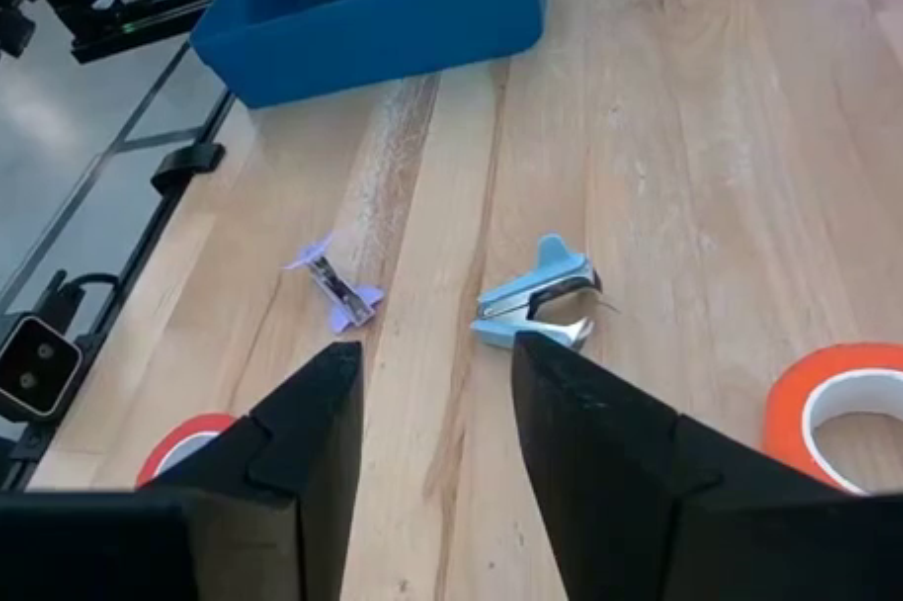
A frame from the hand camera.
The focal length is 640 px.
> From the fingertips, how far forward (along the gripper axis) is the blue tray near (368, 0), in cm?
approx. 33.5 centimetres
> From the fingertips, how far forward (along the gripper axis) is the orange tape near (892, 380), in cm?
approx. 6.7 centimetres
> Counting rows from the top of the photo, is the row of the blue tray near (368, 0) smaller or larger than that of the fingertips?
smaller
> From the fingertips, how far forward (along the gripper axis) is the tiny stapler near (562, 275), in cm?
approx. 14.1 centimetres
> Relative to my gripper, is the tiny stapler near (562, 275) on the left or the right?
right
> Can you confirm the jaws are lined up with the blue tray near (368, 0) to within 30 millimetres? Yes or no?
no
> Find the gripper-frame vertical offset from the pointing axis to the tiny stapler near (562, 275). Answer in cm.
4.5 centimetres down
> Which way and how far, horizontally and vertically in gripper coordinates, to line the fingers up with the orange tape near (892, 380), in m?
0.143 metres right, then 0.047 metres down
